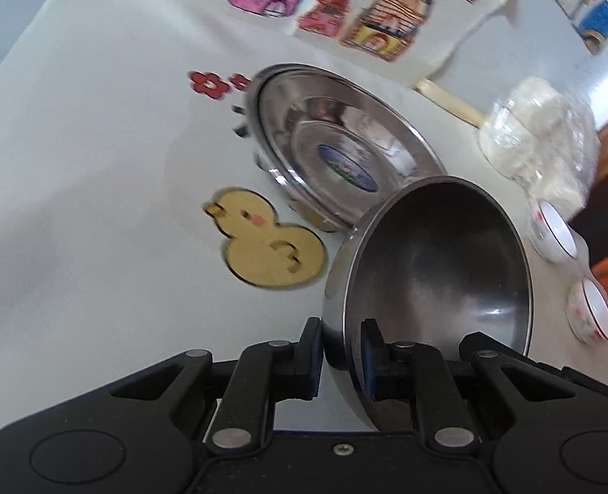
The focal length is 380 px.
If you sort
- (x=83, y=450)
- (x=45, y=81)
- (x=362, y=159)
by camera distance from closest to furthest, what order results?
(x=83, y=450), (x=45, y=81), (x=362, y=159)

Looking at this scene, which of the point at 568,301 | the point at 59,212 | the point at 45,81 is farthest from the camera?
the point at 568,301

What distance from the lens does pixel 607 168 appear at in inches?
19.87

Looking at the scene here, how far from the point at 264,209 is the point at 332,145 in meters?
0.080

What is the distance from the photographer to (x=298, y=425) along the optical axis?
0.506 ft

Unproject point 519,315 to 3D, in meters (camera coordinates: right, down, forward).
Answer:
(0.117, 0.039, 0.182)

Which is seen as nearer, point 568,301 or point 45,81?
point 45,81

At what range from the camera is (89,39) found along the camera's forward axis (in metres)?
0.207

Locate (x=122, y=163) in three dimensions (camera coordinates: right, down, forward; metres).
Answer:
(-0.095, -0.042, 0.178)

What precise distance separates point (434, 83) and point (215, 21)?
0.306 meters

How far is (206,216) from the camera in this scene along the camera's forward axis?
19.0 centimetres

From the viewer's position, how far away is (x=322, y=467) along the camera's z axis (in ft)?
0.179

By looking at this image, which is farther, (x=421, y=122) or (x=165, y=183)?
(x=421, y=122)

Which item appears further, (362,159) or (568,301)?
(568,301)

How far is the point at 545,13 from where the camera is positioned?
36.5cm

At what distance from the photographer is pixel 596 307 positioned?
36.6cm

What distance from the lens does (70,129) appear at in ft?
0.553

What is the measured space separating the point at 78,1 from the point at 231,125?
0.183m

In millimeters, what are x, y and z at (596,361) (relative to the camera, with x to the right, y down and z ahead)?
(359, 147, 353)

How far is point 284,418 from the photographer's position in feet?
0.502

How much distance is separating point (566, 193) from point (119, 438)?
54.4 cm

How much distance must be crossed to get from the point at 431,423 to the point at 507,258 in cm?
15.0

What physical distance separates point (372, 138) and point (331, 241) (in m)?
0.104
